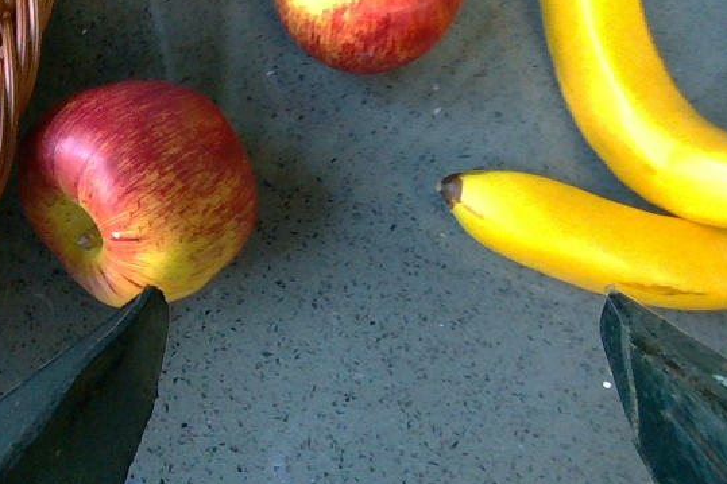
Which side of the fingers is the apple located at (136, 182) on, and how far over?
=> 62 mm to the left.
For the next grasp on the yellow banana located at (685, 165), shift left or shift right?
=> Right.
